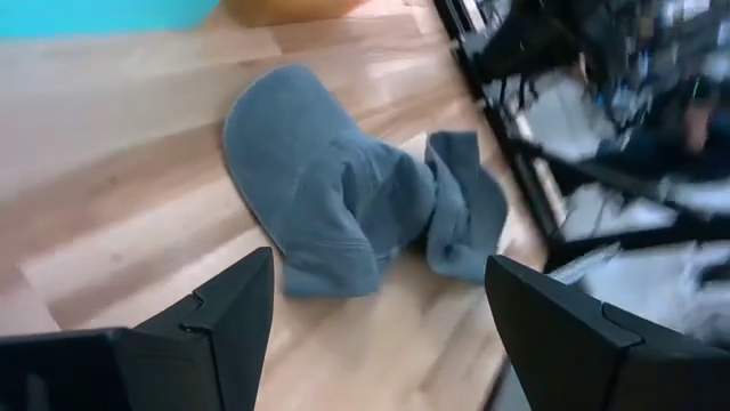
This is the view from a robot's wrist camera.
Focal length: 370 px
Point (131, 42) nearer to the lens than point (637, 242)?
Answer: yes
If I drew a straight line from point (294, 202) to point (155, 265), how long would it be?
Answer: around 10.6 centimetres
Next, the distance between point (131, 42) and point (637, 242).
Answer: around 71.6 centimetres
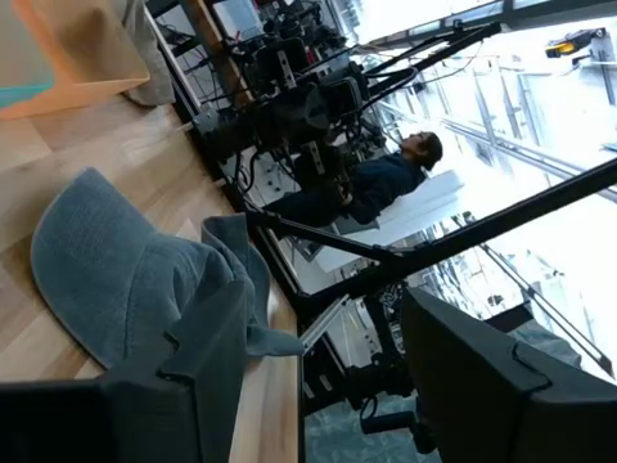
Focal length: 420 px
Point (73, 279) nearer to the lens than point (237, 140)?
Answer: yes
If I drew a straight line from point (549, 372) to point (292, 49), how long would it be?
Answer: around 56.1 centimetres
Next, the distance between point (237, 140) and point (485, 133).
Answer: around 407.8 centimetres
